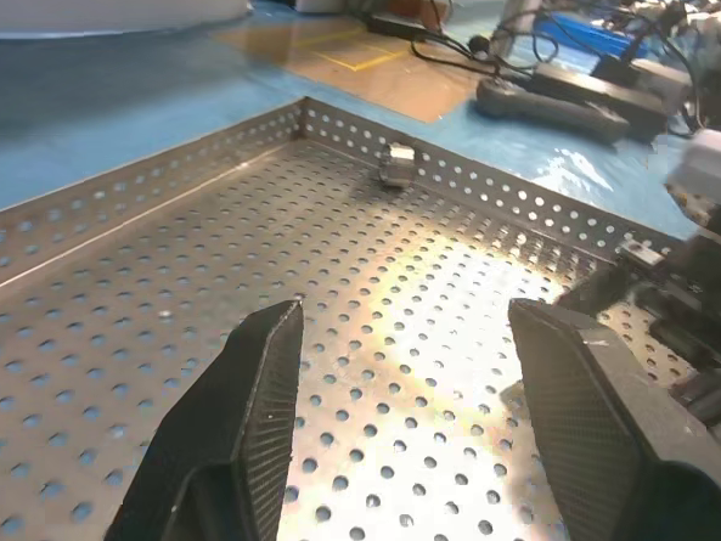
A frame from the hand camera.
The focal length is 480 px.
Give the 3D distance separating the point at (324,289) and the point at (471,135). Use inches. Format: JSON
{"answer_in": 14.3}

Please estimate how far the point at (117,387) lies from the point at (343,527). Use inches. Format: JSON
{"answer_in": 4.4}

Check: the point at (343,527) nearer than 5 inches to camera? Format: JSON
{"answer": false}

